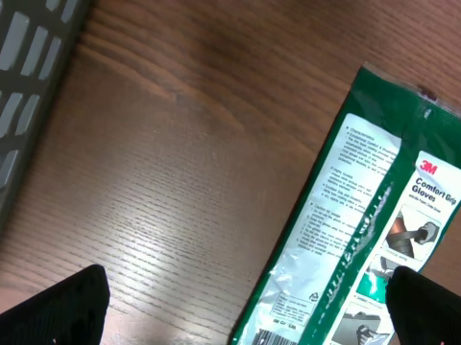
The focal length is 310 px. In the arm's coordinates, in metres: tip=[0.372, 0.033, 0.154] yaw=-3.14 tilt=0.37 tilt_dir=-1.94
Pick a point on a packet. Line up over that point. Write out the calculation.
Packet: at (403, 153)
Going straight down, the gripper lands at: (216, 192)
Offset right in the picture ≈ 0.152 m
Offset up in the picture ≈ 0.034 m
Picture right, in the arm's axes = (cos(yaw), sin(yaw)) = (cos(-3.14), sin(-3.14)) = (-1.000, -0.002)
Picture up, in the arm's axes = (-sin(yaw), cos(yaw)) = (0.002, -1.000)
Move = offset right × picture right + offset up × picture up = 0.152 × (-1.000, -0.002) + 0.034 × (0.002, -1.000) = (-0.152, -0.034) m
New position = tip + move = (0.372, 0.033) + (-0.152, -0.034) = (0.220, -0.001) m
Length of the move = √((-0.152)² + (-0.034)²) = 0.156 m
Lined up before the move (within 0.02 m)? 0.156 ≥ 0.02, so no
